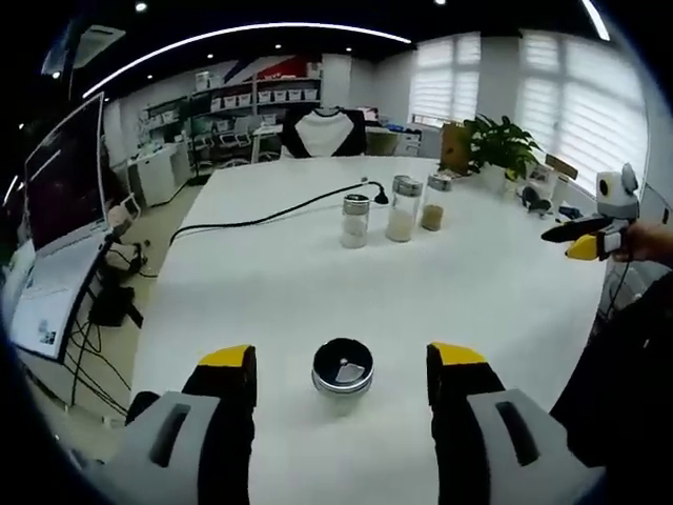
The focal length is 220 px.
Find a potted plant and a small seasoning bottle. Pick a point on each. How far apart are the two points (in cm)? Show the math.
Potted plant: at (503, 146), depth ≈ 68.5 cm
Small seasoning bottle: at (355, 204), depth ≈ 35.7 cm
Offset in the image plane ≈ 75.5 cm
Depth offset = 68.5 − 35.7 = 32.8 cm
Straight-line distance = √(offset in the image plane² + depth offset²) = √(75.5² + 32.8²) = 82.3 cm
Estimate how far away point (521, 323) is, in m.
0.256
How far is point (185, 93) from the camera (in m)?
2.809
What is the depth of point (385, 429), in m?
0.160
